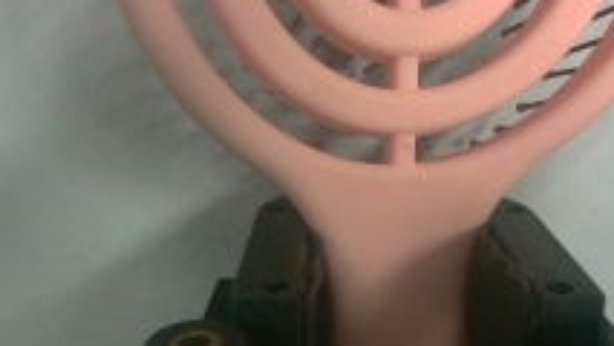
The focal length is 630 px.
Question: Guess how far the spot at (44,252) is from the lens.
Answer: About 10.4 cm

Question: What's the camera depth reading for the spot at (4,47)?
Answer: About 10.3 cm

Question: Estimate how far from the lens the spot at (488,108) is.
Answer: About 7.2 cm

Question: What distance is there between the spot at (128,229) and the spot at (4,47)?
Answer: About 3.5 cm

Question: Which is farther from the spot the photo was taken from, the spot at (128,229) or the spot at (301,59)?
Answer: The spot at (128,229)

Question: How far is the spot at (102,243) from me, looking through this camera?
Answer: About 10.5 cm

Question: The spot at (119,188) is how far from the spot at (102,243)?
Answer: About 1.0 cm

